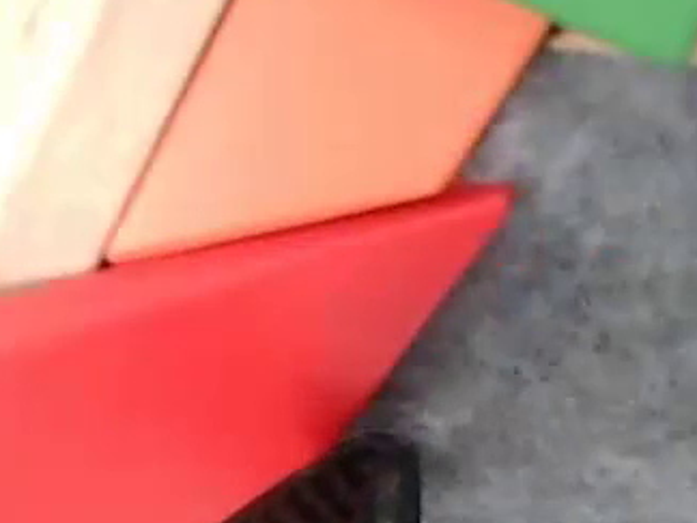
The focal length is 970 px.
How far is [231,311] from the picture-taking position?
101mm

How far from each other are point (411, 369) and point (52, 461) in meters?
0.040

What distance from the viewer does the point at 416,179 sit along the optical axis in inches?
3.89

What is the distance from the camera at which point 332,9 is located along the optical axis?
9.3 cm

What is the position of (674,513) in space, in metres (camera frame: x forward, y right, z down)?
(0.119, 0.041, 0.032)

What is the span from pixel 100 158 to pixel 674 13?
5.7 cm

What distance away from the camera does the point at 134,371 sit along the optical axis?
102 millimetres

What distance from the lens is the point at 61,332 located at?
0.096 metres

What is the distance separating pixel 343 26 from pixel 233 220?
2.3 centimetres

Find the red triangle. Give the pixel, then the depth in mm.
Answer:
[97, 425], 104 mm

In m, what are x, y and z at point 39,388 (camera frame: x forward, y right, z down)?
(0.099, -0.030, 0.012)

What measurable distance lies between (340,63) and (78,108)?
2.6 centimetres

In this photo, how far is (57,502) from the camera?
0.109m

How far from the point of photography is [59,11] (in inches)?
3.93

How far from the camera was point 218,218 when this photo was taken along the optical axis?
0.338ft
